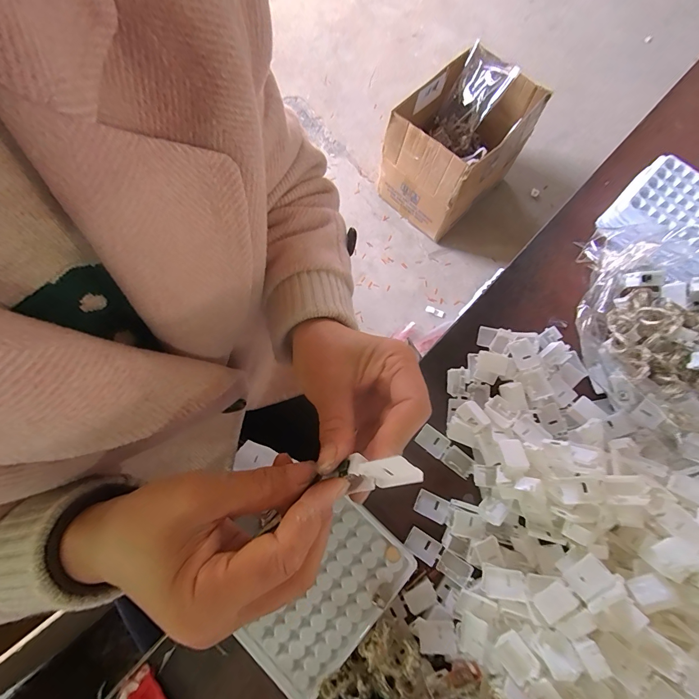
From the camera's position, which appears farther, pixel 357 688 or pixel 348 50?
pixel 348 50

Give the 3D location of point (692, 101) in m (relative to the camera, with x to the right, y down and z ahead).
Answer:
(0.412, -0.298, 0.432)

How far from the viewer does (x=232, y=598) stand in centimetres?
15.3

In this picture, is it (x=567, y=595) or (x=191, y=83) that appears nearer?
(x=191, y=83)

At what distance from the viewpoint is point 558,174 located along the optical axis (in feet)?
4.361

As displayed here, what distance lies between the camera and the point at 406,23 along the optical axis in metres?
1.411

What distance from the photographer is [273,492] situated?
7.22 inches

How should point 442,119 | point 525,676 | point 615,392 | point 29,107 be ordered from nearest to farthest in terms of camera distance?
1. point 29,107
2. point 525,676
3. point 615,392
4. point 442,119

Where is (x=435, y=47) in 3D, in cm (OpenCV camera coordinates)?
(33.7, -117.7, 140.1)

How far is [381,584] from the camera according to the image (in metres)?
0.281

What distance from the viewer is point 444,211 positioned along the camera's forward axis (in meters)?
1.039

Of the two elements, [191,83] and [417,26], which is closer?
[191,83]

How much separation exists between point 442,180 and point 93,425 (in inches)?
39.75

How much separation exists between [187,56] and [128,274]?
0.113 m

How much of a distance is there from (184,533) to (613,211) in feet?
1.484

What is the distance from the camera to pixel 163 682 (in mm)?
276

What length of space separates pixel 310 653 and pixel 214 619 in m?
0.165

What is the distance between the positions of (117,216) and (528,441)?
1.029 feet

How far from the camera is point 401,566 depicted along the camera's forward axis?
28.6cm

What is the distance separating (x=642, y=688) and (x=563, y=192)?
1.427 metres

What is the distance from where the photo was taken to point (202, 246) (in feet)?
0.722

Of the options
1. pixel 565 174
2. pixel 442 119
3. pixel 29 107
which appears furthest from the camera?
pixel 565 174

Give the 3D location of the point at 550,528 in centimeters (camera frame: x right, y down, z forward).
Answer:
(16.1, 14.4, 28.8)
